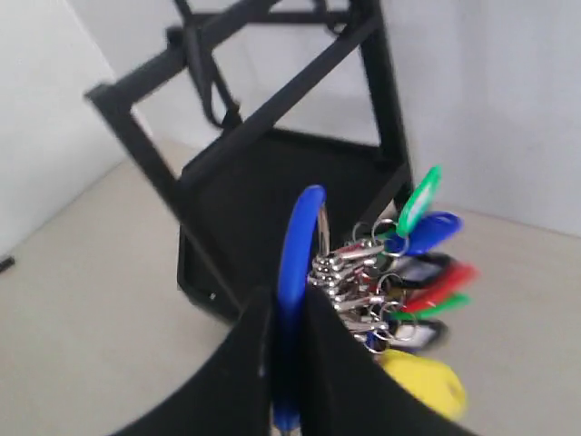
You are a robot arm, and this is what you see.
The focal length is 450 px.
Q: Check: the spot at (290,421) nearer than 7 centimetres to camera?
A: no
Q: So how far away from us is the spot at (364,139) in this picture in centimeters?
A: 59.0 centimetres
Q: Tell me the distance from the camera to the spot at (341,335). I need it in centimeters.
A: 9.0 centimetres
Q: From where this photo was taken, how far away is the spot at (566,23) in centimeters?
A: 35.9 centimetres
